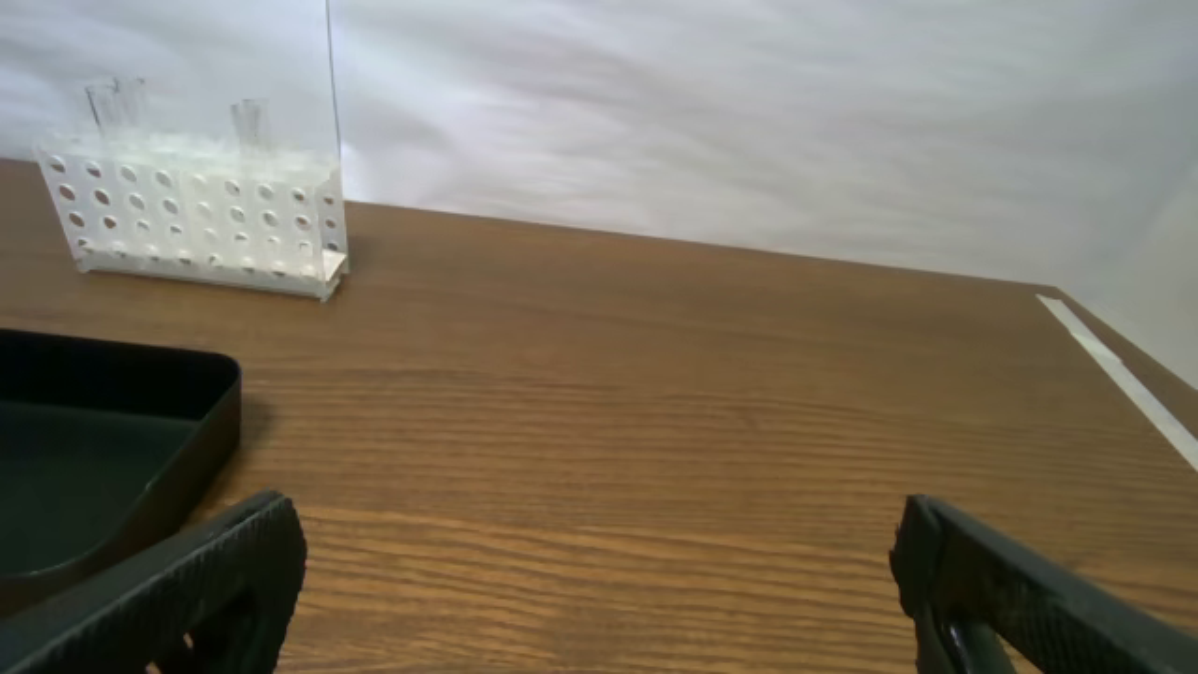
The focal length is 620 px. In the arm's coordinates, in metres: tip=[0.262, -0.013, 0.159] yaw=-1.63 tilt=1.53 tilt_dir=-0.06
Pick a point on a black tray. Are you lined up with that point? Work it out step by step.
Black tray: pixel (118, 410)
Going straight down, the gripper lands: below the image
Gap right in the image ≈ -0.242 m
Gap up in the image ≈ 0.188 m
Image right, in the arm's axes = (cos(yaw), sin(yaw)) = (cos(-1.63), sin(-1.63)) = (-0.059, -0.998)
Image up, in the arm's axes = (-sin(yaw), cos(yaw)) = (0.998, -0.059)
Move = gap right × image right + gap up × image up = -0.242 × (-0.059, -0.998) + 0.188 × (0.998, -0.059) = (0.202, 0.230) m
New position = tip + move = (0.262, -0.013) + (0.202, 0.230) = (0.464, 0.217) m
Distance to move = √(0.202² + 0.230²) = 0.306 m
Lined up (within 0.02 m)? 0.306 ≥ 0.02, so no
